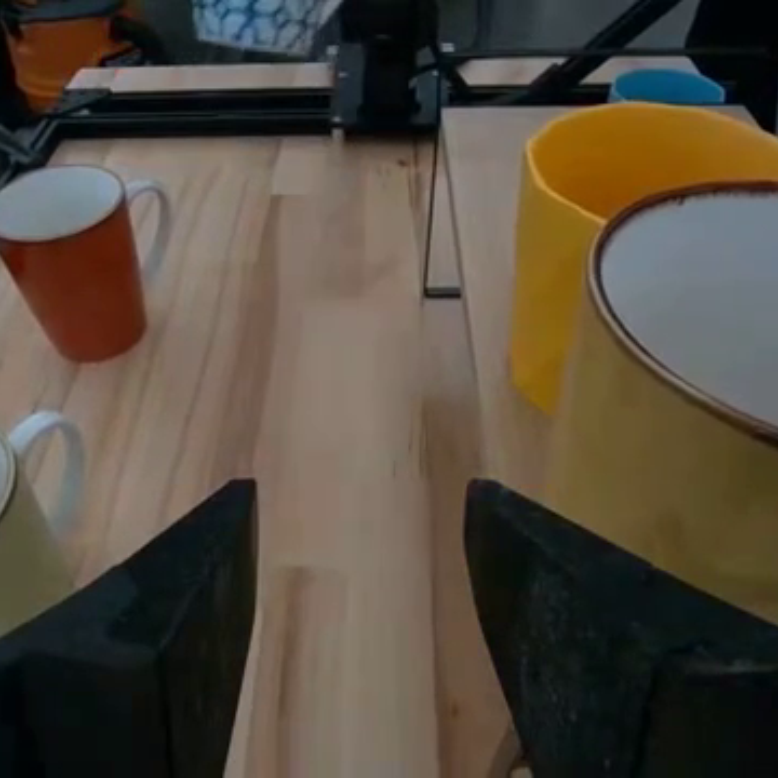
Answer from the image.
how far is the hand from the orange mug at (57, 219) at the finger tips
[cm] 41.4 centimeters
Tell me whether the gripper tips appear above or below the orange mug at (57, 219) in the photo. Below
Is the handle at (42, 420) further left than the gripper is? Yes
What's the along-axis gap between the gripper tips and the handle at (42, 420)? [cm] 23.9 centimeters
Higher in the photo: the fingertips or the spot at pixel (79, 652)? The fingertips
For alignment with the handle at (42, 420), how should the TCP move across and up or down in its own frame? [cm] 15.0 centimeters to the left and 8.0 centimeters down
